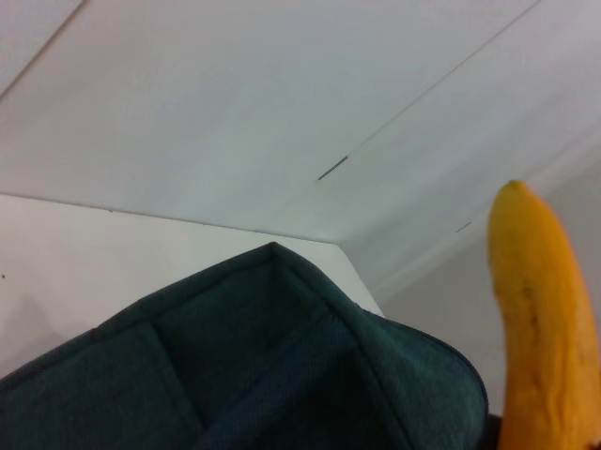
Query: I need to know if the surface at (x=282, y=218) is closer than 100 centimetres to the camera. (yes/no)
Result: Yes.
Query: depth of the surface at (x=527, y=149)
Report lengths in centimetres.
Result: 100.9 centimetres.
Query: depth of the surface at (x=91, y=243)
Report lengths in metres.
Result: 0.445 metres.
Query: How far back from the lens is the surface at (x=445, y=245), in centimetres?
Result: 141.0 centimetres.
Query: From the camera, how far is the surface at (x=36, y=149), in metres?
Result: 0.378 metres.
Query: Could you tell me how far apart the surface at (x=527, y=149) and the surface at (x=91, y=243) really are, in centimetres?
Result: 81.1 centimetres.
